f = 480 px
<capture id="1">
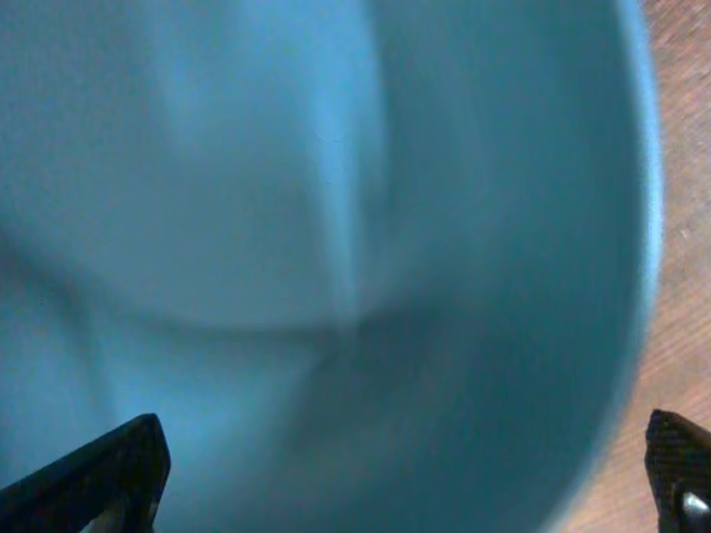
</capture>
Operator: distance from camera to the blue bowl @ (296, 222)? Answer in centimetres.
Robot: 11.9
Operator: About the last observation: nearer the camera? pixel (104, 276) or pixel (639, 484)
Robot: pixel (639, 484)
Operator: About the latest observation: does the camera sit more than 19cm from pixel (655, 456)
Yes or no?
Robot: No.
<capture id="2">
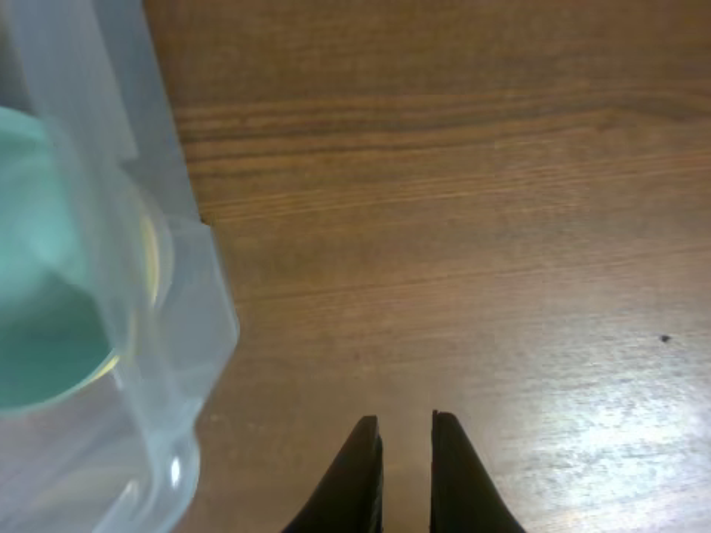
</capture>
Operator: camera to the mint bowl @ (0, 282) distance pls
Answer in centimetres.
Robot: 25.3
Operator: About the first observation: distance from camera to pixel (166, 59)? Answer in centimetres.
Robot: 11.2
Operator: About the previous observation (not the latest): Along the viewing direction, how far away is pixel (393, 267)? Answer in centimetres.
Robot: 11.6
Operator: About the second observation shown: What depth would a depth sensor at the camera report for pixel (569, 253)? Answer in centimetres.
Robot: 26.0
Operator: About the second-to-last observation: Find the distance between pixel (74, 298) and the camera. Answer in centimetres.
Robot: 14.5
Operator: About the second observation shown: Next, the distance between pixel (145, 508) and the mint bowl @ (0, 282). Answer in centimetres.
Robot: 14.4
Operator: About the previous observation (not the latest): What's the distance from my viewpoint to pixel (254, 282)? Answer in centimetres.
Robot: 12.9
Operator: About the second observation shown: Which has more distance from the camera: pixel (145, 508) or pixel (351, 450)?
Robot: pixel (145, 508)
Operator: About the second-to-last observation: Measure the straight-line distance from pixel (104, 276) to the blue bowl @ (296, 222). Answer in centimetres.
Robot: 6.1
